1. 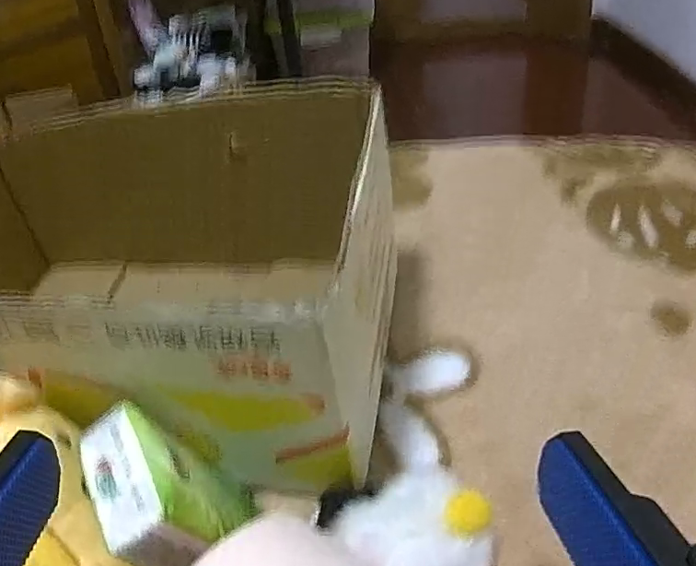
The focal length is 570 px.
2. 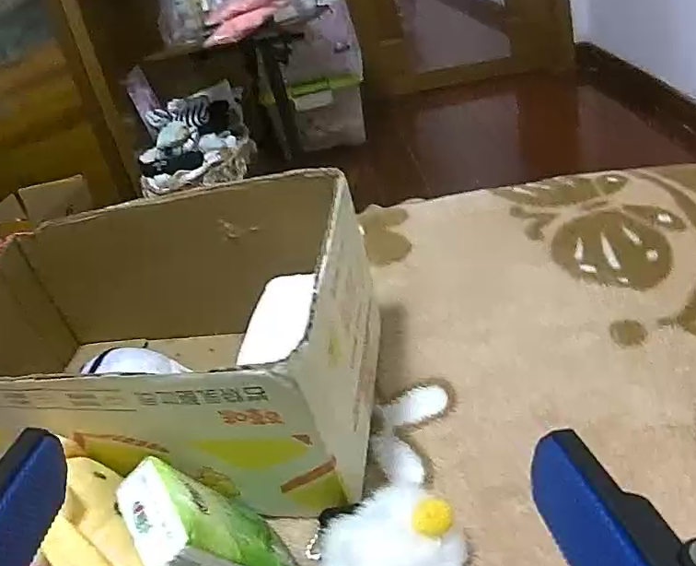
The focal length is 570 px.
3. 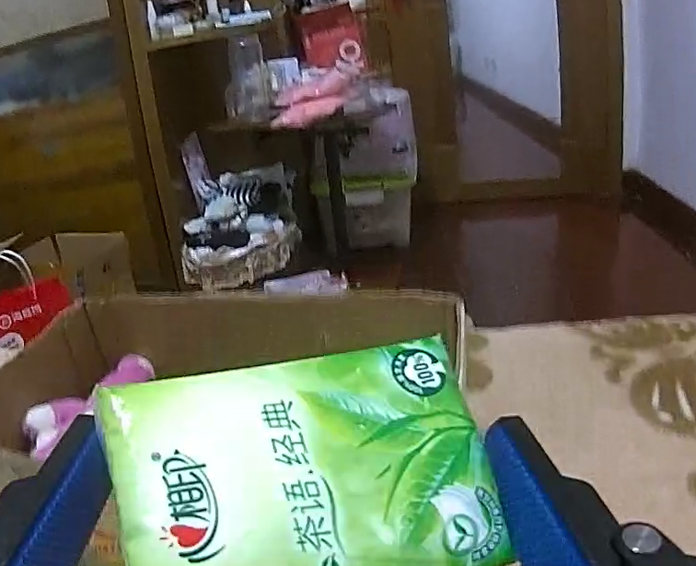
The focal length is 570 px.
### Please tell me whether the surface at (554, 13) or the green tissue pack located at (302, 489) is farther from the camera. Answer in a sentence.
Between the surface at (554, 13) and the green tissue pack located at (302, 489), the one lying at greater depth is the surface at (554, 13).

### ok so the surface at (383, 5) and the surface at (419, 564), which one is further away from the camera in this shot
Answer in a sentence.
Between the surface at (383, 5) and the surface at (419, 564), the greater distance from the camera belongs to the surface at (383, 5).

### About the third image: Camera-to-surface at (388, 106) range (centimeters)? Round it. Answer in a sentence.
Looking through the camera, the surface at (388, 106) is about 132cm away.

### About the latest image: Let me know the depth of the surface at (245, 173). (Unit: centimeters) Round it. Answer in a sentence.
Looking through the camera, the surface at (245, 173) is about 157cm away.

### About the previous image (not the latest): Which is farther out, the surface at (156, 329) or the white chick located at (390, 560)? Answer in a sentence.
Given the surface at (156, 329) and the white chick located at (390, 560), the farther one from the lens is the surface at (156, 329).

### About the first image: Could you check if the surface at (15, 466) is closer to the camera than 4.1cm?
No

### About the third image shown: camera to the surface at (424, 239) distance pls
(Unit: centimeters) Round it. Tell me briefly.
The surface at (424, 239) sits 181cm from the camera.

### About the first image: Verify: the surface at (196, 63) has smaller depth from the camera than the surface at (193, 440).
No

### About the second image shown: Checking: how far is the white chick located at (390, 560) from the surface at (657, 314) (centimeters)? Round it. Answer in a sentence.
The straight-line distance between the white chick located at (390, 560) and the surface at (657, 314) is 22cm.

